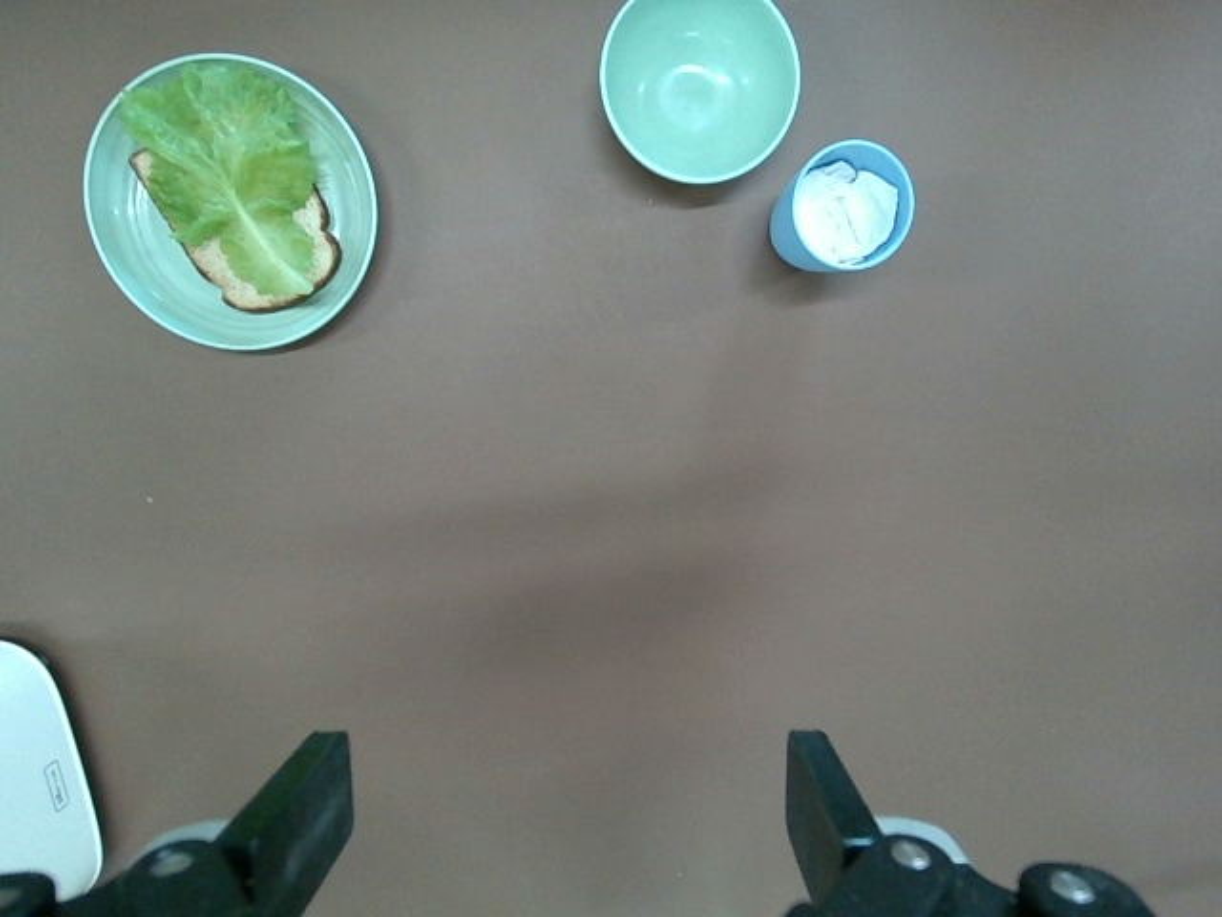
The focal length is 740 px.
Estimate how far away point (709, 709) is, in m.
0.62
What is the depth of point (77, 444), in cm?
55.9
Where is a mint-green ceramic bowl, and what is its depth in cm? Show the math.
Location: (697, 75)
Endpoints: (602, 91), (799, 91)
Apparent span = 799 - 602 = 197 px
Physical span ≈ 13.3 cm
Distance from the camera = focal length · physical span / apparent span = 740 · 13.3 / 197 = 50.0 cm
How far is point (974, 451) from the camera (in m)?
0.60
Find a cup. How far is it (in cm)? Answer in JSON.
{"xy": [863, 153], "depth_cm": 47.5}
